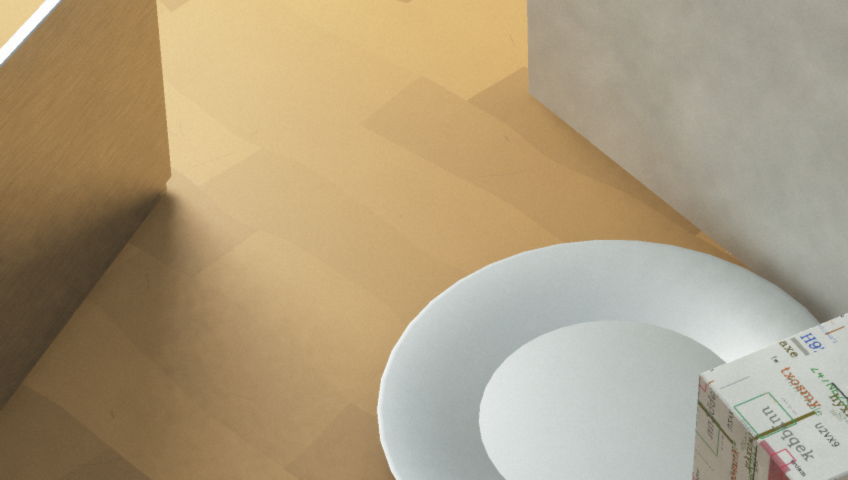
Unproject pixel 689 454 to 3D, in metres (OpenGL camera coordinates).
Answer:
(0.141, -0.114, -0.965)

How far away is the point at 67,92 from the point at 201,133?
22.0 cm

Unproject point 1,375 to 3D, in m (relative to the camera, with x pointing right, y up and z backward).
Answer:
(-0.235, -0.075, -1.007)

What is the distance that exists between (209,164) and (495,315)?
243 mm

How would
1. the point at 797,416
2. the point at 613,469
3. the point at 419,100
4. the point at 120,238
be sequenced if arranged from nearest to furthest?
the point at 797,416 < the point at 613,469 < the point at 120,238 < the point at 419,100

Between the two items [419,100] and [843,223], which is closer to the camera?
[843,223]

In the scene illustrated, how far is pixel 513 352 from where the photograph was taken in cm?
102.8

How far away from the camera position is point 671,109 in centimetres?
107.4

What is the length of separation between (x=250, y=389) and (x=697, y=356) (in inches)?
9.94

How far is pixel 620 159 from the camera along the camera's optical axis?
1.149 meters

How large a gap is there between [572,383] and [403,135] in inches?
9.93

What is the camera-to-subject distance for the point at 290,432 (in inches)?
39.26

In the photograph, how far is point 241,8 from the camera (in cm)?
130.8

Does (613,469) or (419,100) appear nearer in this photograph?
(613,469)

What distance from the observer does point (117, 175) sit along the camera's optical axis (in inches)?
42.43

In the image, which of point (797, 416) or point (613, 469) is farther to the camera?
point (613, 469)

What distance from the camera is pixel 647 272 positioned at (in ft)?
3.473

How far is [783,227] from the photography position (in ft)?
3.370

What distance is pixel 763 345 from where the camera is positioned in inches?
39.88

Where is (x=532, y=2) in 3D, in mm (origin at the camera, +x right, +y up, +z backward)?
(70, 152, -1160)

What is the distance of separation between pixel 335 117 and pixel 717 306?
30.7 cm

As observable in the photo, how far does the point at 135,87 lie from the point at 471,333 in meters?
0.246

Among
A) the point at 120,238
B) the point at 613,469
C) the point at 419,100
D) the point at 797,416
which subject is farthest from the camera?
the point at 419,100
